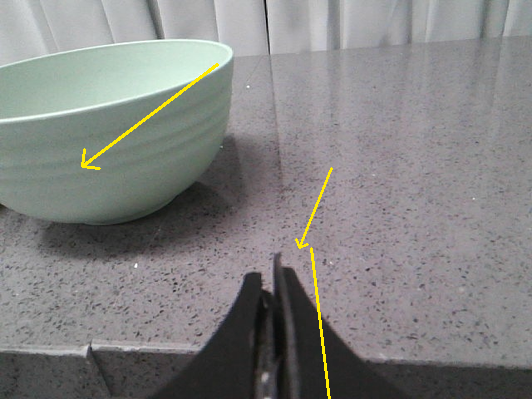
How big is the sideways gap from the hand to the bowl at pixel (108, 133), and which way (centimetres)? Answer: left 8.1
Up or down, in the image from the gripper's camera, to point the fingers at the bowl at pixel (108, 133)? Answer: up
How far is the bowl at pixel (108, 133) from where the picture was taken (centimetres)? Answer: 20.6
